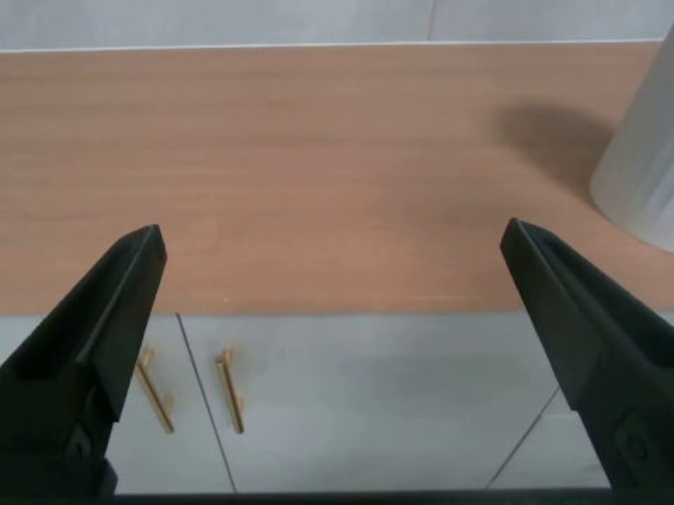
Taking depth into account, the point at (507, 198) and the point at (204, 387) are 384 millimetres apart.
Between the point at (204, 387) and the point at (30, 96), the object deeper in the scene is the point at (30, 96).
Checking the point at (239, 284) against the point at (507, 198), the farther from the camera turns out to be the point at (507, 198).
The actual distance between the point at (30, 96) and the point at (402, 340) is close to 643 millimetres.
